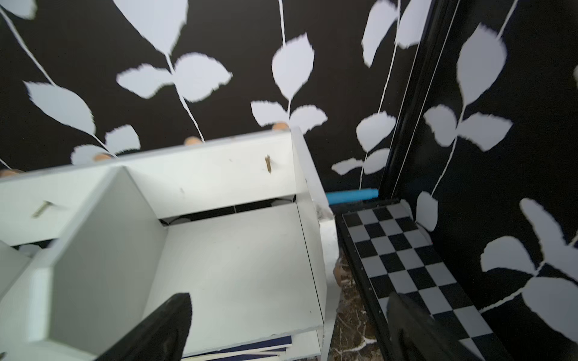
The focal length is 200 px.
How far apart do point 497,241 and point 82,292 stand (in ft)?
1.764

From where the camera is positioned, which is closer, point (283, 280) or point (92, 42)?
point (283, 280)

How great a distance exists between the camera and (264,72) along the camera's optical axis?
0.387 m

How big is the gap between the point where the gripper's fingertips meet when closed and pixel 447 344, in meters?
0.056

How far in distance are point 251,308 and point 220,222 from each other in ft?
0.388

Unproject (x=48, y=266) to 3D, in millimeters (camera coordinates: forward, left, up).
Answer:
(130, 153, -49)

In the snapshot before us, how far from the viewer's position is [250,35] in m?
0.347

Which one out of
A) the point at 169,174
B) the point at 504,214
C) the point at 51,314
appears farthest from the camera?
the point at 504,214

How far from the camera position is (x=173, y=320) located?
2.93 inches

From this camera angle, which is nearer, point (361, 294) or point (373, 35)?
point (373, 35)

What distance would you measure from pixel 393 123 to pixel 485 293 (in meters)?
0.367

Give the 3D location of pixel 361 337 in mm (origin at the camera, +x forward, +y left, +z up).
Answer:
(381, -142, -267)

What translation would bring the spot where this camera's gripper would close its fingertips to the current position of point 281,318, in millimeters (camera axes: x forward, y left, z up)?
(101, 9, -68)

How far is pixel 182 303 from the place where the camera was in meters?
0.079

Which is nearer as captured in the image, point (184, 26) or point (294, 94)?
point (184, 26)

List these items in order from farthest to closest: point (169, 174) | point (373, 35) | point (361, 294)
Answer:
point (361, 294) → point (373, 35) → point (169, 174)

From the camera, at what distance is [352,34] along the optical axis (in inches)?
14.47

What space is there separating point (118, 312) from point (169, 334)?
161mm

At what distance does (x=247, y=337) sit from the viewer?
18.7 cm

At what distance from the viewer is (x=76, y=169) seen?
0.207 m

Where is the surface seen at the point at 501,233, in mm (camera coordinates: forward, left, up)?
(327, -350, -72)

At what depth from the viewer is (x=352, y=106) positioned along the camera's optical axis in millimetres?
456

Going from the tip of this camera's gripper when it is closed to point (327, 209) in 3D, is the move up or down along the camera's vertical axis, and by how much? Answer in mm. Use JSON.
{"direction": "up", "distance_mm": 36}

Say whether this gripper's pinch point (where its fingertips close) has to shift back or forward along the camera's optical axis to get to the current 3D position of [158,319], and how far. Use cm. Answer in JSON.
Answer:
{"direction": "back", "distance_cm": 2.6}

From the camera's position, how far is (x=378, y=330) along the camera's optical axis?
1.191 feet

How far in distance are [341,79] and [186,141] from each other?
35.8 cm

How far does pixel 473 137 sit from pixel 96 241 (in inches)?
20.66
